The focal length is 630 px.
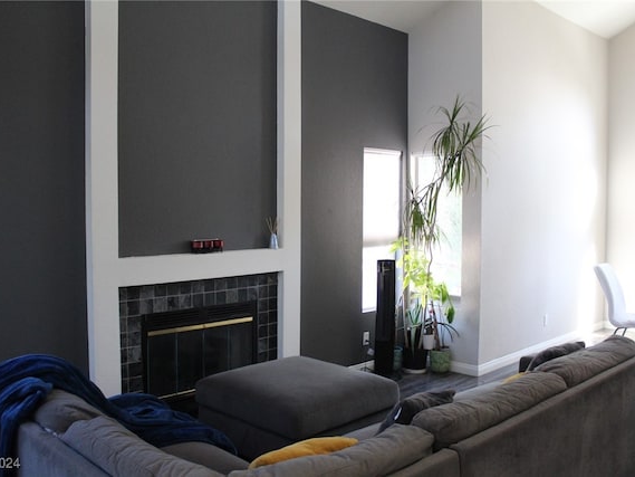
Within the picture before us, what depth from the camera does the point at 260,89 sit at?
4799 mm

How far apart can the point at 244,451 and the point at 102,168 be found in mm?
1872

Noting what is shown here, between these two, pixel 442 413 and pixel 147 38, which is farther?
pixel 147 38

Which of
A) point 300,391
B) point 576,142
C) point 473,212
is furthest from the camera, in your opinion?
point 576,142

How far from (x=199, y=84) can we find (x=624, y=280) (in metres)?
5.58

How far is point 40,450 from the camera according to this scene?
6.97ft

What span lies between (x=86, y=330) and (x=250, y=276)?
131 cm

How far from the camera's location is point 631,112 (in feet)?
24.0

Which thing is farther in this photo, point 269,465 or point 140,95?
point 140,95

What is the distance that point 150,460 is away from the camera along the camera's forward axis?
5.82 feet

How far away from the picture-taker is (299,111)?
4956 millimetres

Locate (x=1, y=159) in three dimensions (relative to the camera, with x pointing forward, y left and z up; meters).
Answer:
(3.50, 1.76, 0.44)

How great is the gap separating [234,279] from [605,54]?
5474mm

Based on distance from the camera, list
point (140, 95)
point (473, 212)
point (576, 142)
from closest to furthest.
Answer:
point (140, 95), point (473, 212), point (576, 142)

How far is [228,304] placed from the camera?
4.62m

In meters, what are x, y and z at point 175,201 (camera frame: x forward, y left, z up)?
(4.27, 0.97, 0.25)

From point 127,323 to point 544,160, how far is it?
14.3ft

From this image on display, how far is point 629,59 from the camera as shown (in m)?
7.32

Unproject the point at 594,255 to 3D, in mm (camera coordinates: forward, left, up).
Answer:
(7343, -3228, -195)

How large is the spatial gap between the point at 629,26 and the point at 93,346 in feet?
22.3

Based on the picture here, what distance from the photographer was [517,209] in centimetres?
593

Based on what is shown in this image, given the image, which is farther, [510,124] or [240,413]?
[510,124]

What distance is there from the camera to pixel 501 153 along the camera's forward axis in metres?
5.69
